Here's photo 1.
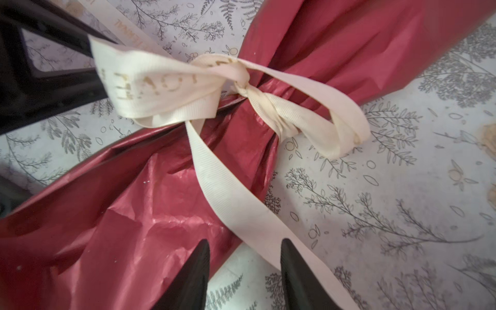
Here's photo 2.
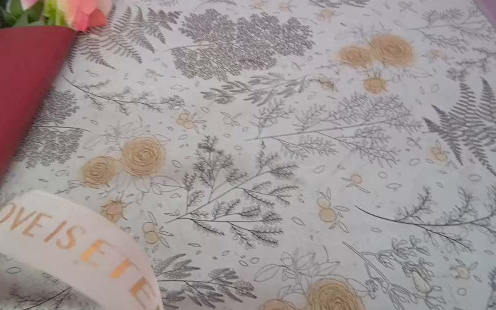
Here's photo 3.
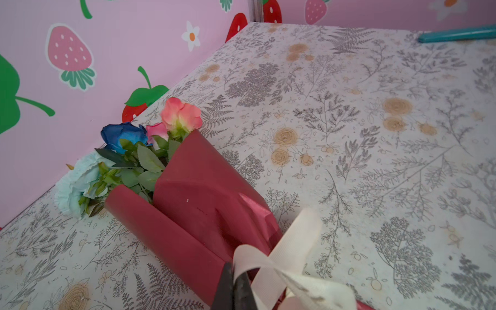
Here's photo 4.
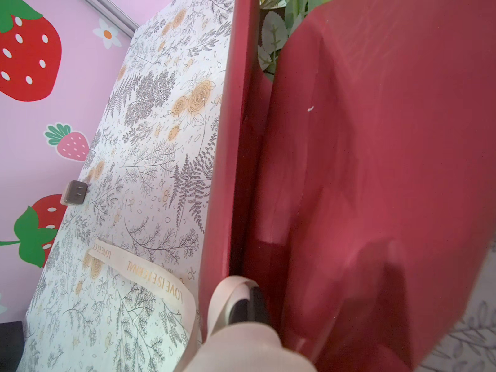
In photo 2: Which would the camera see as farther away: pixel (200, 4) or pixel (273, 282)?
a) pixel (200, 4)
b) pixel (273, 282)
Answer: a) pixel (200, 4)
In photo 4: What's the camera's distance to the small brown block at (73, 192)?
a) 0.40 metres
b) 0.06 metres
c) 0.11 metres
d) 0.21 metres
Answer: a) 0.40 metres
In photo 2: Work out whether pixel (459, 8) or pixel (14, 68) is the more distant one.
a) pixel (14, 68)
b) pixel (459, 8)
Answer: b) pixel (459, 8)
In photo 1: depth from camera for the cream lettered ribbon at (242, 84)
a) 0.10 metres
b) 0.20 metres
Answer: a) 0.10 metres
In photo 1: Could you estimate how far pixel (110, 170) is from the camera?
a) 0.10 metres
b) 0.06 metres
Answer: a) 0.10 metres
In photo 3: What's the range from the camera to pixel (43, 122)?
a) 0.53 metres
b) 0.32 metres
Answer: b) 0.32 metres
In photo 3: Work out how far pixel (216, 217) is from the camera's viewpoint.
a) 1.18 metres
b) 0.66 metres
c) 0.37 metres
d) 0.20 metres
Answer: d) 0.20 metres
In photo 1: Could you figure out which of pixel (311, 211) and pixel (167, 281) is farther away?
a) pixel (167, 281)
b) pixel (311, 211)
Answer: b) pixel (311, 211)
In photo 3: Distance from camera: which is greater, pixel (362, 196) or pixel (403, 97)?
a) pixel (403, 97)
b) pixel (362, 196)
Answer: a) pixel (403, 97)
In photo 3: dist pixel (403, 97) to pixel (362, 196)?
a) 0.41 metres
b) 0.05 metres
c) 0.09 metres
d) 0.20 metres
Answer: d) 0.20 metres
